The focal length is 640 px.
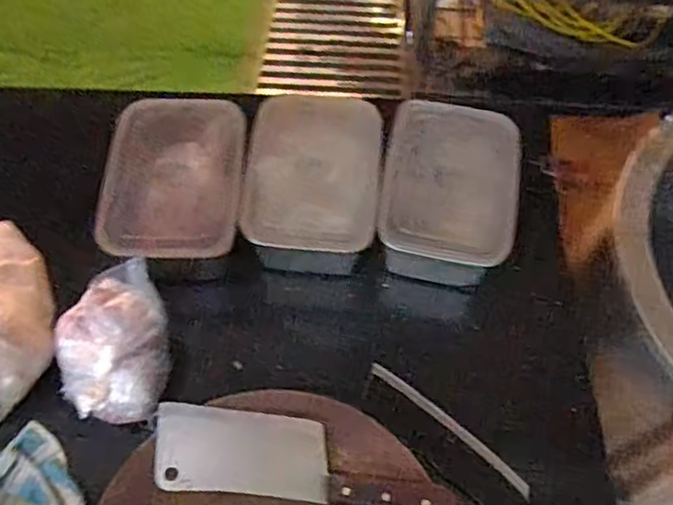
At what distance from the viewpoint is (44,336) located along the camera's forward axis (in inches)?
25.32

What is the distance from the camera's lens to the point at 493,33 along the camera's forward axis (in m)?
1.739

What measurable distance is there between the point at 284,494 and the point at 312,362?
149 mm

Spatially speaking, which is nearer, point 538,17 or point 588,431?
point 588,431

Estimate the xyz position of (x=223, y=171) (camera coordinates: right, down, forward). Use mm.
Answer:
(-126, -91, 717)

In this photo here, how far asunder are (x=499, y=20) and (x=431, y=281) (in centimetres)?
121.5

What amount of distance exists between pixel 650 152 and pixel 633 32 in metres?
1.193

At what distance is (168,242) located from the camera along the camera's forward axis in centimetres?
67.6

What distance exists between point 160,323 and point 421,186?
323 millimetres

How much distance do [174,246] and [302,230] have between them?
138mm

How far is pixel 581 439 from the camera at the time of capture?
662 mm

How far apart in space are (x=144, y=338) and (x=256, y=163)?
0.229 m

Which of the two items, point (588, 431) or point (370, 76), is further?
point (370, 76)

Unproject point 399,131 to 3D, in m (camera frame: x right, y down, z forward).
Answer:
(0.074, -0.140, 0.745)

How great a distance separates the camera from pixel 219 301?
0.693 m

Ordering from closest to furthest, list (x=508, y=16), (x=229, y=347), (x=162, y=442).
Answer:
(x=162, y=442)
(x=229, y=347)
(x=508, y=16)

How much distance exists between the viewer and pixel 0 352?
59.6 cm

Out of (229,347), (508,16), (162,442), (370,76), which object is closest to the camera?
(162,442)

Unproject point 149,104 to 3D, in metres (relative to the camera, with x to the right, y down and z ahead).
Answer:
(-0.216, -0.171, 0.737)

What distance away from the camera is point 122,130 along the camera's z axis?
2.343ft

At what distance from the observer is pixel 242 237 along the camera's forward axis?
694mm

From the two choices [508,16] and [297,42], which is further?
[297,42]

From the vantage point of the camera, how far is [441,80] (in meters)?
1.781
